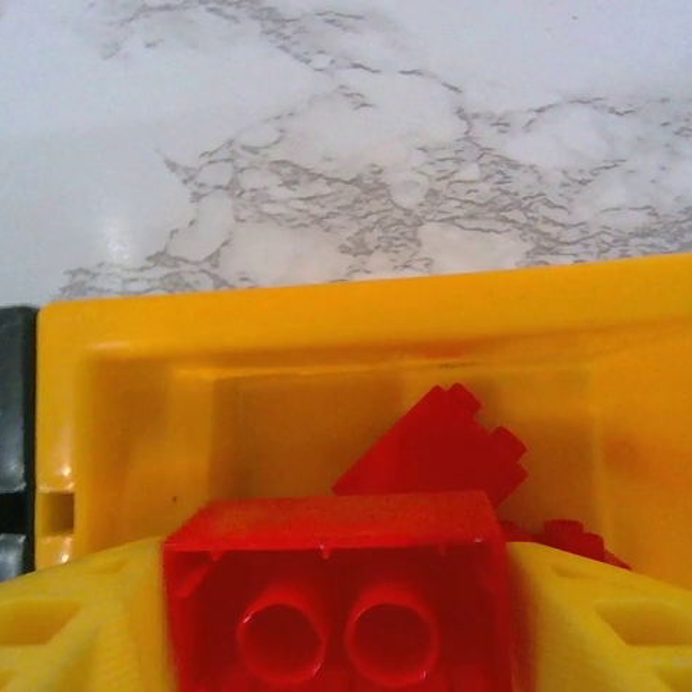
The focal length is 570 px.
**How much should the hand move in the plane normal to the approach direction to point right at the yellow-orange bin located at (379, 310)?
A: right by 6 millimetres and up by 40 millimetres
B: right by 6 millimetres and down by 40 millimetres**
A

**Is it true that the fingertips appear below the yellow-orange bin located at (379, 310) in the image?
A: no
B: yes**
B

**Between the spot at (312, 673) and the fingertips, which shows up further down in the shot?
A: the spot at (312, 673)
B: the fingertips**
A

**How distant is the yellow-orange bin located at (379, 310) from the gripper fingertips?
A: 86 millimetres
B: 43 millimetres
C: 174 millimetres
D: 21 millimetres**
B

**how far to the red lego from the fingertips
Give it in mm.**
13 millimetres

